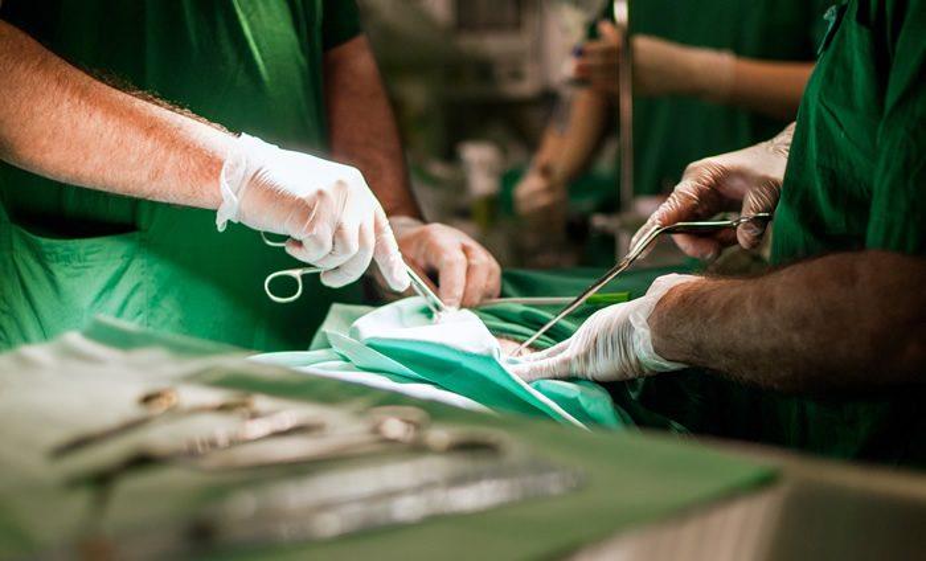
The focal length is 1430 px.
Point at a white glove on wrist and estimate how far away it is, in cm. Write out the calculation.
Position in the image: (310, 211)
Edge pixels: (226, 160), (408, 275)
Apparent span = √((408 − 226)² + (275 − 160)²) = 215 px
Physical span ≈ 17.5 cm
Depth = focal length × physical span / apparent span = 1430 × 17.5 / 215 = 116.4 cm
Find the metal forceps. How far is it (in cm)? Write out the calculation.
Position in the image: (636, 254)
Edge pixels: (512, 355), (766, 212)
Apparent span = √((766 − 512)² + (355 − 212)²) = 291 px
Physical span ≈ 25.0 cm
Depth = focal length × physical span / apparent span = 1430 × 25.0 / 291 = 122.9 cm
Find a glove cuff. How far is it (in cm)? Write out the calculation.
Position in the image: (237, 176)
Edge pixels: (218, 230), (253, 136)
Apparent span = √((253 − 218)² + (230 − 136)²) = 100 px
Physical span ≈ 8.2 cm
Depth = focal length × physical span / apparent span = 1430 × 8.2 / 100 = 117.3 cm
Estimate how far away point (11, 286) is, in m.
1.197
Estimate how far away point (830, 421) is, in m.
1.073
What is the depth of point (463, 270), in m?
1.269
